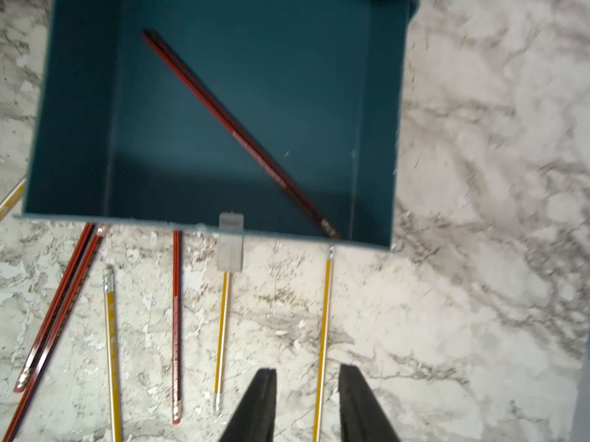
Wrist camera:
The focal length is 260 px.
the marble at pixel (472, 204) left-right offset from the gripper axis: 20cm right
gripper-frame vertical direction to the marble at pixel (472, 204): down
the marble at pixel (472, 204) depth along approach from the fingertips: 23cm
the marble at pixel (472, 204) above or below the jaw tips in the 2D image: above
